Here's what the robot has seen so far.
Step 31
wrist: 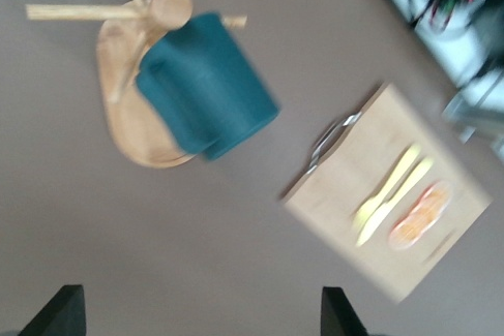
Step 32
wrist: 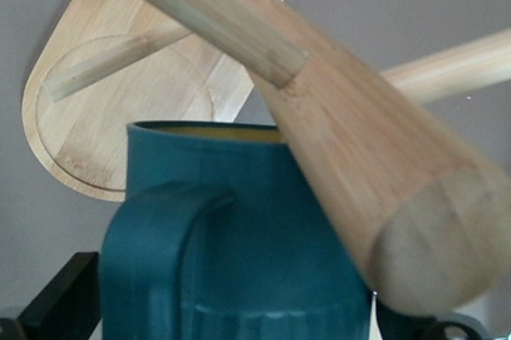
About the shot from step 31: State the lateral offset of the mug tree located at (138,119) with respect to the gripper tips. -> 0.108m to the left
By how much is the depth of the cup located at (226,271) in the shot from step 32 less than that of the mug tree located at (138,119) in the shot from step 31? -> 0.418m
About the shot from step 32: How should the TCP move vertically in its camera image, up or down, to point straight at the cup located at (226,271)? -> up
